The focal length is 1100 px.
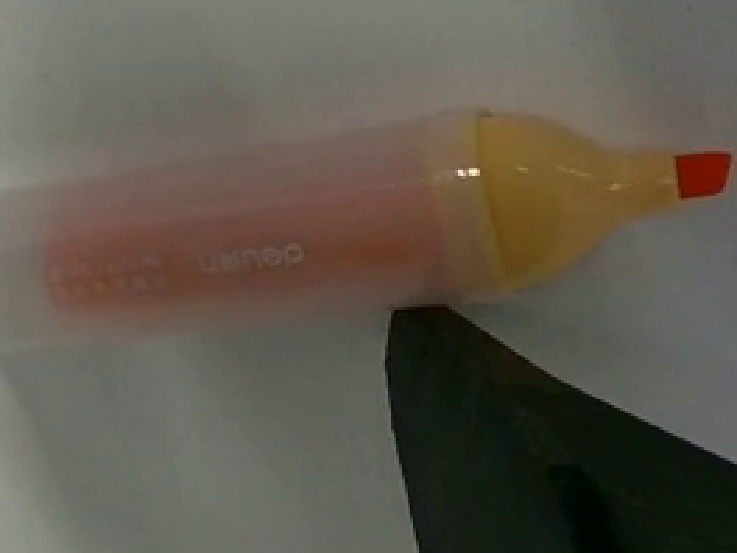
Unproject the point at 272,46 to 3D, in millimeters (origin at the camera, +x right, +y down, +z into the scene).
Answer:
(-12, -28, 132)

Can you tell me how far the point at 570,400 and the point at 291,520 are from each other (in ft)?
0.263

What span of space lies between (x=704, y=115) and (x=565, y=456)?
0.174 ft

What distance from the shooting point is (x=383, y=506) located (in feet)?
0.566

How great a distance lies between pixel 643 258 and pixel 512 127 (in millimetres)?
26

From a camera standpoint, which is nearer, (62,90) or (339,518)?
(62,90)

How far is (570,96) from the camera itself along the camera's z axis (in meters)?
0.131

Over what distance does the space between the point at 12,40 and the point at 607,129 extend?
0.246 feet

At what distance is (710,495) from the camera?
0.284ft

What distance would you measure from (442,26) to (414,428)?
2.00 inches

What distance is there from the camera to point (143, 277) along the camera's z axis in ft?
0.454

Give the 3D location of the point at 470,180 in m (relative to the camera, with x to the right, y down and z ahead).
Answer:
(0.011, -0.011, 0.127)

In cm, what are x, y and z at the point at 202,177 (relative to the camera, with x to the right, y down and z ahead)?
(-2.2, -1.3, 14.0)

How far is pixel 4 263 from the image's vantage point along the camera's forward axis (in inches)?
5.71

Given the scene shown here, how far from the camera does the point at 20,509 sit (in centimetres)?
18.7

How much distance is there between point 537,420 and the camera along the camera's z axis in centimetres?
10.3

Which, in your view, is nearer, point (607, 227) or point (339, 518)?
point (607, 227)

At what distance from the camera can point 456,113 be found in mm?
133

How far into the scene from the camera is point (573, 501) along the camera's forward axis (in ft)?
0.292

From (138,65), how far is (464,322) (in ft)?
0.170
